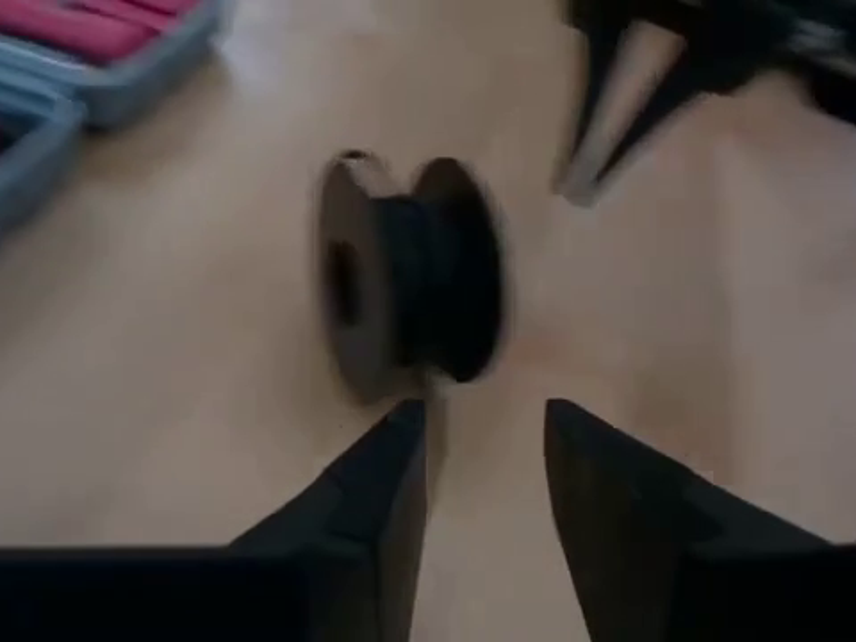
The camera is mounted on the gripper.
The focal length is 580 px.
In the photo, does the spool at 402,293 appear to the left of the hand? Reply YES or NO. YES
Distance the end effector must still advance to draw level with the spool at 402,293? roughly 1.6 inches
